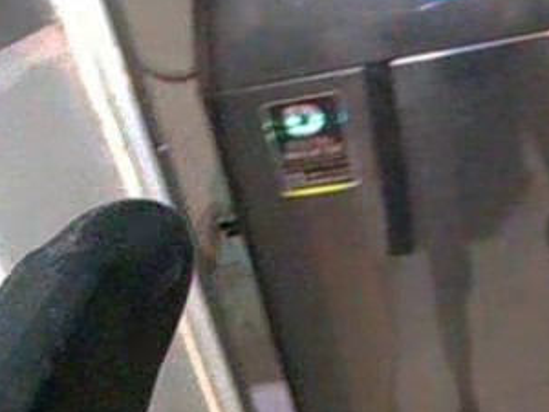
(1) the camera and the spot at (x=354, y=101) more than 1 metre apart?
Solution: no
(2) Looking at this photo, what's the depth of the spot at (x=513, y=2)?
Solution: 36 centimetres
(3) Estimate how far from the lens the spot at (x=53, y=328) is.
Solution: 7 centimetres
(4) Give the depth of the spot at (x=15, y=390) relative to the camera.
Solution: 7 centimetres
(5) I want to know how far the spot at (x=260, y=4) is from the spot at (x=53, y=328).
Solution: 33 centimetres
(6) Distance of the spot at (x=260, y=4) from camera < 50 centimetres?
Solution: yes
